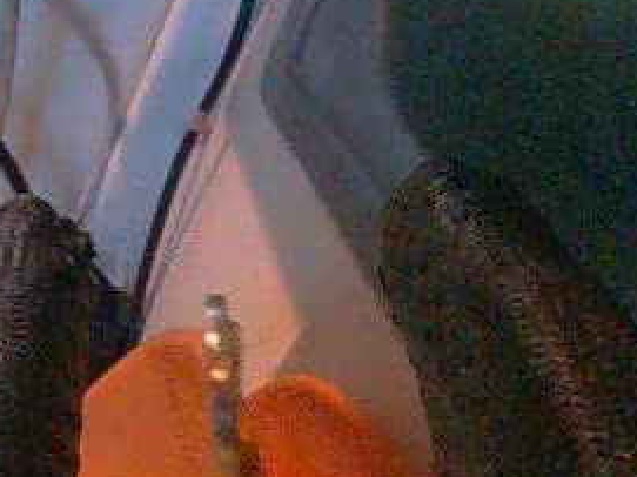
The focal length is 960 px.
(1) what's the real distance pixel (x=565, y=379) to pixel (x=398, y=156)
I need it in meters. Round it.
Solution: 0.22 meters
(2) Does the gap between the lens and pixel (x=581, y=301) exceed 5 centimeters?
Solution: Yes
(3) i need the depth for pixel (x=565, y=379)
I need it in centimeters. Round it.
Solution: 7 centimeters
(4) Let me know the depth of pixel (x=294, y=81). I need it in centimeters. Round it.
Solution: 37 centimeters
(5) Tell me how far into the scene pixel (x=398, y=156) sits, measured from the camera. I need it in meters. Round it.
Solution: 0.29 meters
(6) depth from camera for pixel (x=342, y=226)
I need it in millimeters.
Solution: 298 millimeters
